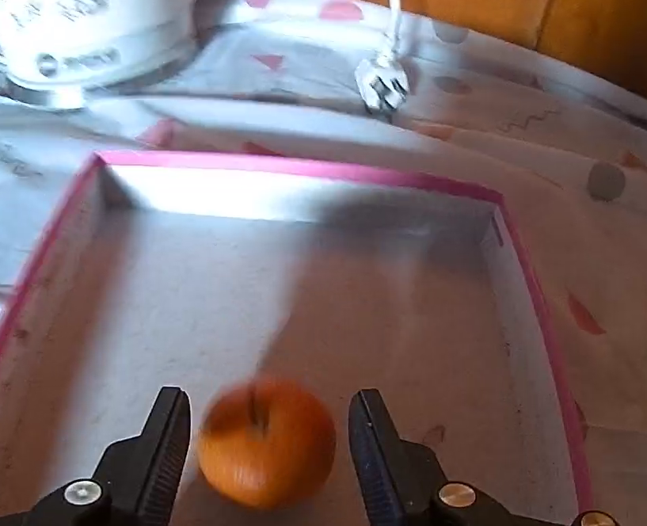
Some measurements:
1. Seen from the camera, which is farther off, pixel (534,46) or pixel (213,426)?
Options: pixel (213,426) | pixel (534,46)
pixel (534,46)
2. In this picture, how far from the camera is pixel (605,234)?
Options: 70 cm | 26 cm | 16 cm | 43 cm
26 cm
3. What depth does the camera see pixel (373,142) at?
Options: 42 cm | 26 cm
26 cm
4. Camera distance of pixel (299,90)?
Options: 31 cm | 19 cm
31 cm
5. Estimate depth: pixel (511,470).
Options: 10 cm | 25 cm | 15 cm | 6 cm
15 cm
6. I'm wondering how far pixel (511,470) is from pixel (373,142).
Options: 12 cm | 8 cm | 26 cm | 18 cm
18 cm
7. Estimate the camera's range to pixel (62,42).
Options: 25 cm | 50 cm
25 cm
